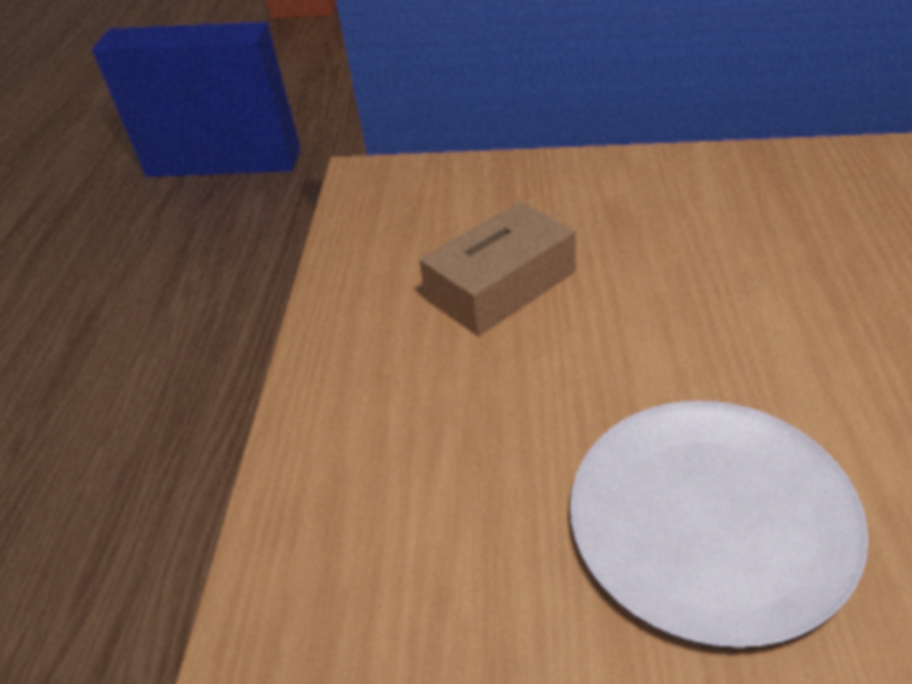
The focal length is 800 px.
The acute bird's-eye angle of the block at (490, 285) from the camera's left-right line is 41°.
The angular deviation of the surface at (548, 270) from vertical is 0°.
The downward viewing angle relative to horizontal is 43°.
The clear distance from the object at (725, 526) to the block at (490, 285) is 171 mm.
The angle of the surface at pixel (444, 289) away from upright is 1°.
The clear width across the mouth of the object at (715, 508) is 206 mm.
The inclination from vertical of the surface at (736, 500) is 90°.
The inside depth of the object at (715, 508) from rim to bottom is 14 mm.
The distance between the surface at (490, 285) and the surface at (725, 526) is 290 mm.
